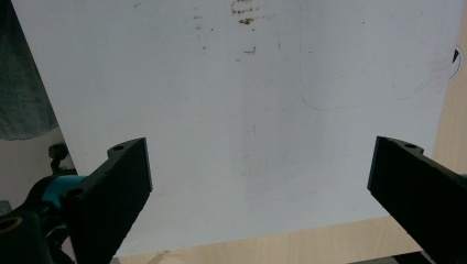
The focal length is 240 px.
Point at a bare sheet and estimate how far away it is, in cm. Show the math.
Position in the image: (248, 136)
Opposite edges: (62, 127), (436, 127)
Span in the image = 436 - 62 = 374 px
Actual span ≈ 51.6 cm
Distance = focal length * actual span / span in the image = 240 * 51.6 / 374 = 33.1 cm
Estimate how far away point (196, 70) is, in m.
0.289
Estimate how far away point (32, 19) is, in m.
0.254
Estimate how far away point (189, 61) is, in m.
0.284
